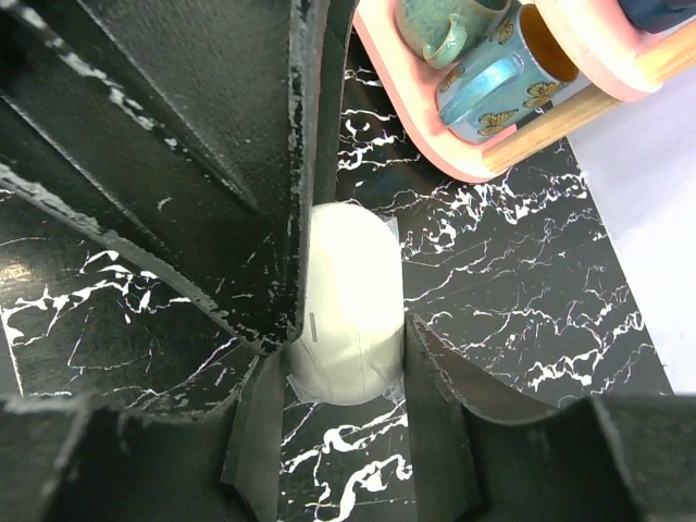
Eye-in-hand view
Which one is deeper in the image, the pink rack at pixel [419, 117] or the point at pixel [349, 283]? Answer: the pink rack
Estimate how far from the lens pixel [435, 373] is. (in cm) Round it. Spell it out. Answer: nine centimetres
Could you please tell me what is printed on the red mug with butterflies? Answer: The mug with butterflies is actually blue, not red, and the butterflies are yellowish.
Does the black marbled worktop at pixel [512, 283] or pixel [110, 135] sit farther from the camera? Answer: the black marbled worktop at pixel [512, 283]
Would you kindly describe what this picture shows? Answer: A gripper's dark jaws are around a smooth whitish object above a black surface with white veins, with a large scuffed black object on the left and mugs on a rack at the top right.
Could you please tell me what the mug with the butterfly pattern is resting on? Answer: A pink rack
